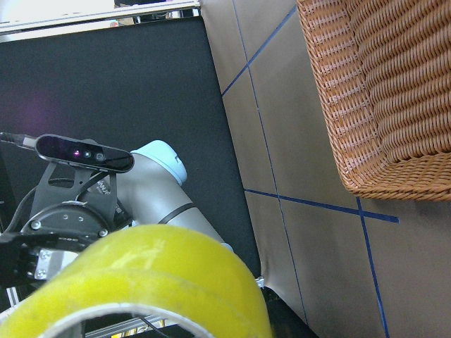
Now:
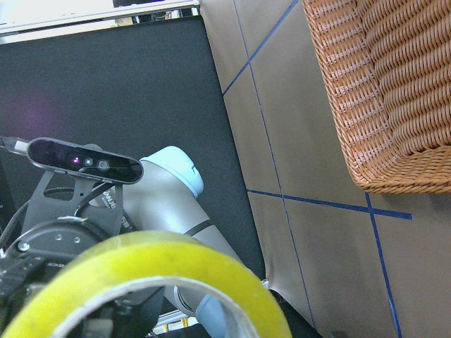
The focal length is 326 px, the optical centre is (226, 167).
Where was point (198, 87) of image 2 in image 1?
[197, 87]
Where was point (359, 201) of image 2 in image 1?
[350, 203]
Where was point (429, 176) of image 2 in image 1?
[412, 184]
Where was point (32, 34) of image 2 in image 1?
[33, 33]
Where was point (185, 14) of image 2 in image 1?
[186, 15]
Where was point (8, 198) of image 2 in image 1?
[7, 192]
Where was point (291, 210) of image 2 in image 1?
[286, 211]
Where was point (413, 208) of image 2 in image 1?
[399, 212]
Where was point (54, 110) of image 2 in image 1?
[55, 108]
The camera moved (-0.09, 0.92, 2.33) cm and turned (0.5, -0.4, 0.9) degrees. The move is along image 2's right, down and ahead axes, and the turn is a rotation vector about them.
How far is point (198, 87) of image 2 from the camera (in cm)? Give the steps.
Match in image 1: (197, 87)
Lens distortion: small
Corrected for the turn = (197, 87) rotated by (-0.5, 0.4, -0.9) degrees = (198, 91)
Disparity in y = 91 - 87 = 4 px, too small to triangulate
Estimated depth ≈ 132.4 cm
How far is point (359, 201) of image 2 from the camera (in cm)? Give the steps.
Match in image 1: (350, 203)
Lens distortion: small
Corrected for the turn = (350, 203) rotated by (-0.5, 0.4, -0.9) degrees = (353, 204)
Disparity in x = 353 - 359 = -6 px, too small to triangulate
Estimated depth ≈ 57.3 cm
